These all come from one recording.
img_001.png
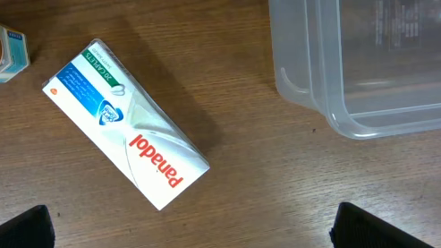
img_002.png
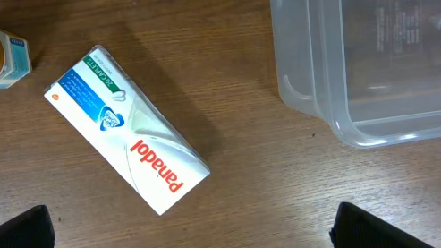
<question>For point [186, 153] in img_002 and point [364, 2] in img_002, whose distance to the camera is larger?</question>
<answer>In terms of distance to the camera, between point [186, 153] in img_002 and point [364, 2] in img_002 the larger belongs to point [364, 2] in img_002.</answer>
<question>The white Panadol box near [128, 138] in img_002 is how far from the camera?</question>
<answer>The white Panadol box near [128, 138] in img_002 appears at a camera distance of 199 mm.</answer>
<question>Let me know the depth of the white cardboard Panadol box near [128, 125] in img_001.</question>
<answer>The range from the camera to the white cardboard Panadol box near [128, 125] in img_001 is 198 mm.</answer>
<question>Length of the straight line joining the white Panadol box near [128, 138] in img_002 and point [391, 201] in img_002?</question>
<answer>Between the white Panadol box near [128, 138] in img_002 and point [391, 201] in img_002, the distance is 245 mm.</answer>
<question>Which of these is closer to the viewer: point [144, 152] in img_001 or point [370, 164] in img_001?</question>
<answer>Between point [144, 152] in img_001 and point [370, 164] in img_001, the one closer to the camera is point [144, 152] in img_001.</answer>
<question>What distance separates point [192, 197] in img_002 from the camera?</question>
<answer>From where the picture was taken, point [192, 197] in img_002 is about 245 mm away.</answer>
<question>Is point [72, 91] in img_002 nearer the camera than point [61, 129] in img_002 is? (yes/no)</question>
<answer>yes</answer>
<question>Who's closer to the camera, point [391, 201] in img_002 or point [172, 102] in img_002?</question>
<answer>Looking at point [391, 201] in img_002 and point [172, 102] in img_002, what sits nearer the lens is point [172, 102] in img_002.</answer>
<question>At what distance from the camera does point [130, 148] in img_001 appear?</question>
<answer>Judging by eye, point [130, 148] in img_001 is 201 mm from the camera.</answer>
